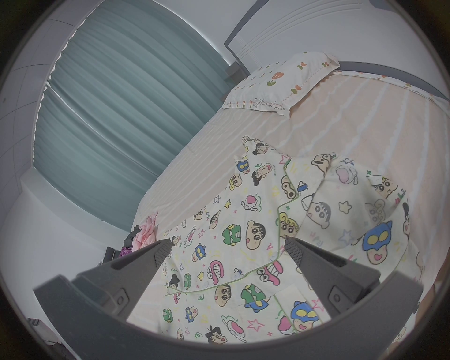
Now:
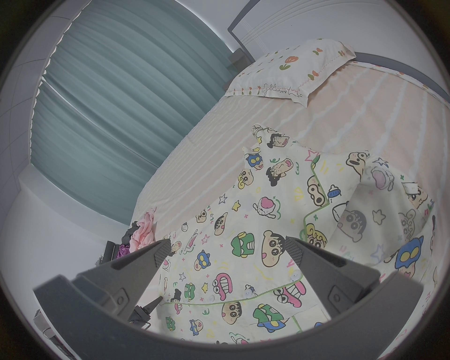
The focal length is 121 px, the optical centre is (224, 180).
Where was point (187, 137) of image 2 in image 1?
[187, 147]
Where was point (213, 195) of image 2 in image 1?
[209, 197]
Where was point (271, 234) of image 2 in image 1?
[254, 223]
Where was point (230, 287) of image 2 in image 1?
[222, 272]
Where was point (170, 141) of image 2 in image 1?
[171, 149]
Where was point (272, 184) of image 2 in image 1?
[255, 184]
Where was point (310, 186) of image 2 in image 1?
[284, 183]
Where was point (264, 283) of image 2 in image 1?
[248, 263]
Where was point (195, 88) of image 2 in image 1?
[194, 99]
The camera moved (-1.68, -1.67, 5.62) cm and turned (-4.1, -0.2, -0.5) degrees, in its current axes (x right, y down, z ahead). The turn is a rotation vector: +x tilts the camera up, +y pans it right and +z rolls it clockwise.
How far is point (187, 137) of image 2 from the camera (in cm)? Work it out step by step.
In image 1: (187, 147)
Lens distortion: small
With the camera's turn undone = (187, 147) rotated by (4.1, 0.2, 0.5) degrees = (187, 137)
Disparity in x = 187 - 187 = 0 px, too small to triangulate
Depth by eye ≈ 99.2 cm
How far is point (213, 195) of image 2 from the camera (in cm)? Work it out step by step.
In image 1: (209, 197)
Lens distortion: small
With the camera's turn undone = (209, 197) rotated by (4.1, 0.2, 0.5) degrees = (209, 188)
Disparity in y = 188 - 195 = -7 px, too small to triangulate
Depth by eye ≈ 34.5 cm
